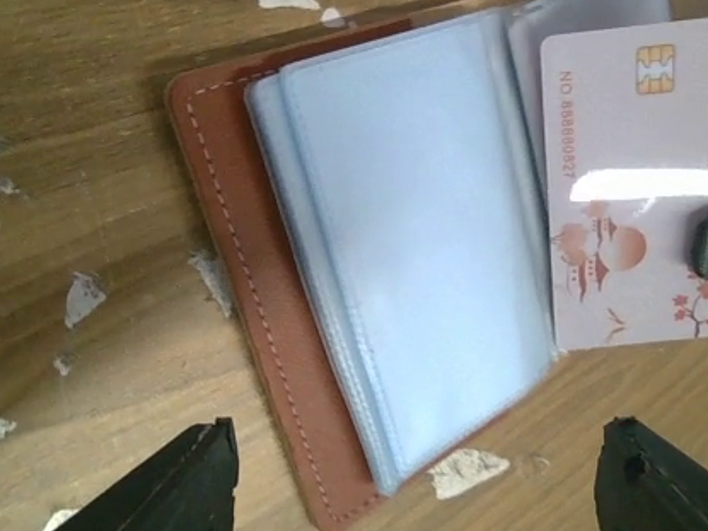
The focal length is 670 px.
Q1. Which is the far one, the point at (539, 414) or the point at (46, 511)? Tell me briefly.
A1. I'd go with the point at (539, 414).

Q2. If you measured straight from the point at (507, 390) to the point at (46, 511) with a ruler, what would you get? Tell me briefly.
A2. 10.4 centimeters or so.

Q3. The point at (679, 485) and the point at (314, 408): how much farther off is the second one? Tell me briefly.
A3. Depth difference is 7.5 centimeters.

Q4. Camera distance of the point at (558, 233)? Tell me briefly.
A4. That's 16.3 centimeters.

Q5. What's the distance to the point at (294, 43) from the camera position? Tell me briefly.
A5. Maybe 13.6 centimeters.

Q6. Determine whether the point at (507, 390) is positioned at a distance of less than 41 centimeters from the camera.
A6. yes

